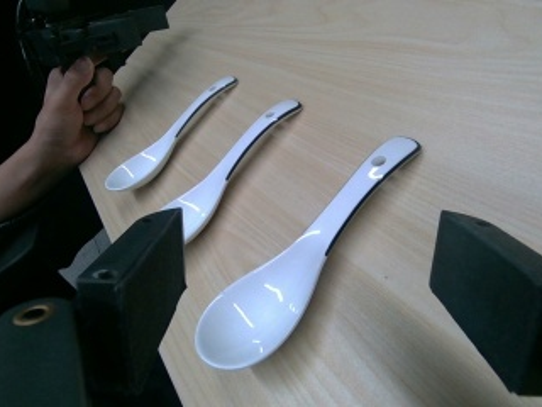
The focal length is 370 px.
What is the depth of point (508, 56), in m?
0.167
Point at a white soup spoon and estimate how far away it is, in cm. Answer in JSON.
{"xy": [251, 317], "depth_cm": 15.8}
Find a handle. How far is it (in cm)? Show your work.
Pixel: (398, 148)
Opposite edges: (317, 238), (408, 137)
Span in the image = sqrt((408 - 317)^2 + (238 - 137)^2) = 136 px
Real span: about 6.4 cm
Depth = focal length * real span / span in the image = 370 * 6.4 / 136 = 17.4 cm
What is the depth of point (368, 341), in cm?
14.2
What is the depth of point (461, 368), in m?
0.120
